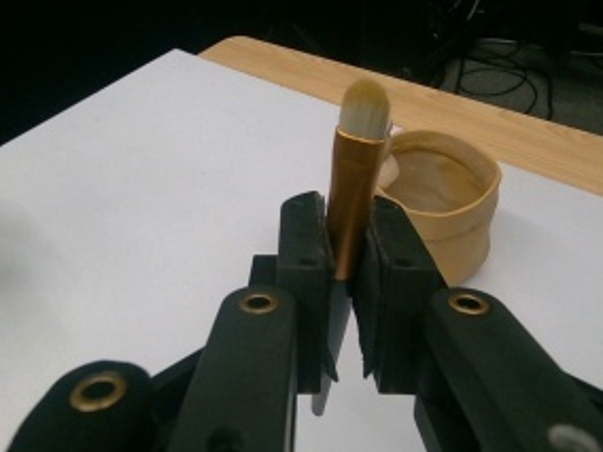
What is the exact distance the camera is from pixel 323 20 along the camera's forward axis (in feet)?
4.900

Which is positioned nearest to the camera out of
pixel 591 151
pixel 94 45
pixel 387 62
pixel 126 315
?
pixel 126 315

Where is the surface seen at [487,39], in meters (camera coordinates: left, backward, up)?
(-0.757, -1.869, 0.763)

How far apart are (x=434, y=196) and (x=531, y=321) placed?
0.311ft

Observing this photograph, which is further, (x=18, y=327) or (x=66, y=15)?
(x=66, y=15)

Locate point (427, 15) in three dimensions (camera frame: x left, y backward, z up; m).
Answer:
(-0.429, -1.556, 0.715)

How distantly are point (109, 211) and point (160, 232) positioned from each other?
0.206ft

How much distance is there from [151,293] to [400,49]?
58.26 inches

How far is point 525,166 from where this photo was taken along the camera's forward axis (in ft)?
1.267

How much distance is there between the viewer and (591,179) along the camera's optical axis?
1.197ft

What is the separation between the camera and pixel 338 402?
253 millimetres

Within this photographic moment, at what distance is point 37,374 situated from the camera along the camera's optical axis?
0.295m

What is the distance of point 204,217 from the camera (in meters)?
0.373

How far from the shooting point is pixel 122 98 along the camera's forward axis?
1.754 feet

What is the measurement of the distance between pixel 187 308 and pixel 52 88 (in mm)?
933

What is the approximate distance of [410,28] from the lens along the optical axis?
1.514 metres

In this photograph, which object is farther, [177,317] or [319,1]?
[319,1]
